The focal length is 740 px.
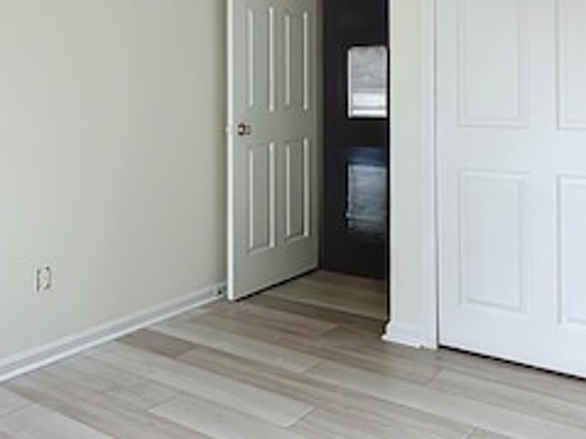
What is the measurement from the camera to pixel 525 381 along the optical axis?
3.01m

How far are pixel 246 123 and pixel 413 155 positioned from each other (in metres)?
1.16

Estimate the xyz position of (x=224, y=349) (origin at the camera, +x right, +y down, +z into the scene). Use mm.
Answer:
(-315, 602, 3439)

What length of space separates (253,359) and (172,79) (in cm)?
152

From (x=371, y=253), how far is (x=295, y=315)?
968 mm

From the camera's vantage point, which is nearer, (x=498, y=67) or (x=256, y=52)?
(x=498, y=67)

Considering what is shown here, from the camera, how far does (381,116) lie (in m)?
4.62

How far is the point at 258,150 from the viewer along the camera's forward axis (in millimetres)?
4302

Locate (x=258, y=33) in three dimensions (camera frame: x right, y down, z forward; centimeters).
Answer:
(-19, -105, 418)

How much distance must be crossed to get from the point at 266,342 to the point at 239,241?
32.6 inches

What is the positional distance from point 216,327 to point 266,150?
115cm

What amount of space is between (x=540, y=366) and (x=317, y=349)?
3.25ft

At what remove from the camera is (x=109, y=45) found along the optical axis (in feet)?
11.4

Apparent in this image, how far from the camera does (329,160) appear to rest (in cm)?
484

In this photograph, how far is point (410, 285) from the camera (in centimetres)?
346

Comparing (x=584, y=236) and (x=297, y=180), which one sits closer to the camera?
(x=584, y=236)

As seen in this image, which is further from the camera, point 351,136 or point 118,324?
point 351,136

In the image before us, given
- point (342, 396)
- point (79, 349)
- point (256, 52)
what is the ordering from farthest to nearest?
point (256, 52)
point (79, 349)
point (342, 396)

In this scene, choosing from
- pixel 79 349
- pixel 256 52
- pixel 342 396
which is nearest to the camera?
pixel 342 396

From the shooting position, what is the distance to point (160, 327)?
12.4ft

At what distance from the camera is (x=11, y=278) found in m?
3.16

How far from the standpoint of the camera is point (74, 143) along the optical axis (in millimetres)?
3374

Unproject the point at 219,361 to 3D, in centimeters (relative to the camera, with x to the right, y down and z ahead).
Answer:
(-32, 63, 328)
